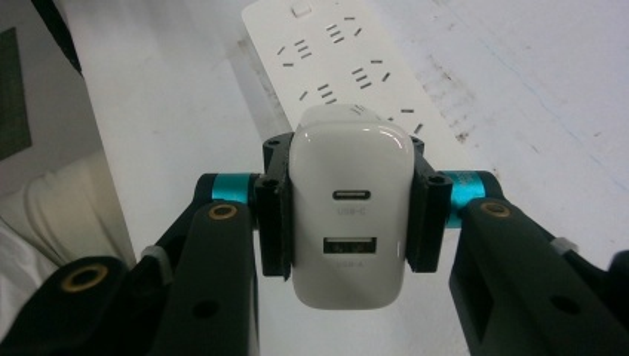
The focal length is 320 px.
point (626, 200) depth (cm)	18.9
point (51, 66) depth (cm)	130.8
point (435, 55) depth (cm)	23.9
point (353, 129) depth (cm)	8.7
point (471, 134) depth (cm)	21.7
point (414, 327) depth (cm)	18.7
